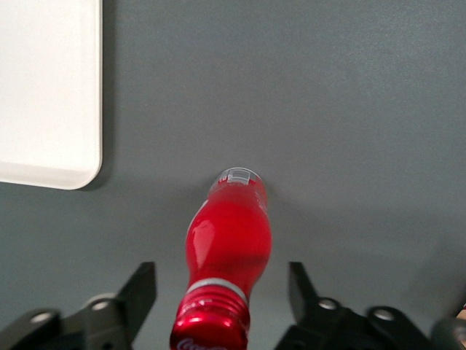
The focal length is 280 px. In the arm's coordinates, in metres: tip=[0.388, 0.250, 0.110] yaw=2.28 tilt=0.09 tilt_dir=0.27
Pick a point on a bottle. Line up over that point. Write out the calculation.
Bottle: at (226, 251)
Spot straight below the gripper: (231, 202)
Gap right in the picture ~ 0.005 m
Gap up in the picture ~ 0.017 m, after correcting for the viewing angle (in raw pixels, the point is below the landing spot)
Picture right, in the arm's axes = (cos(yaw), sin(yaw)) = (cos(2.28), sin(2.28)) = (-0.651, 0.759)
Picture up, in the arm's axes = (-sin(yaw), cos(yaw)) = (-0.759, -0.651)
Move = gap right * picture right + gap up * picture up = 0.005 * (-0.651, 0.759) + 0.017 * (-0.759, -0.651) = (-0.016, -0.007) m
New position = tip + move = (0.388, 0.250) + (-0.016, -0.007) = (0.372, 0.243) m
Length of the move = sqrt((-0.016)**2 + (-0.007)**2) = 0.017 m
Lined up to begin with (within 0.02 m)? 0.017 < 0.02, so yes
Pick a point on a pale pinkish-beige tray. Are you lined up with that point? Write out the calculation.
Pale pinkish-beige tray: at (43, 95)
Spot straight below the gripper: (231, 202)
Gap right in the picture ~ -0.176 m
Gap up in the picture ~ 0.107 m
Picture right, in the arm's axes = (cos(yaw), sin(yaw)) = (cos(2.28), sin(2.28)) = (-0.651, 0.759)
Picture up, in the arm's axes = (-sin(yaw), cos(yaw)) = (-0.759, -0.651)
Move = gap right * picture right + gap up * picture up = -0.176 * (-0.651, 0.759) + 0.107 * (-0.759, -0.651) = (0.033, -0.203) m
New position = tip + move = (0.388, 0.250) + (0.033, -0.203) = (0.421, 0.047) m
Length of the move = sqrt(0.033**2 + (-0.203)**2) = 0.206 m
Lined up (within 0.02 m)? 0.206 >= 0.02, so no
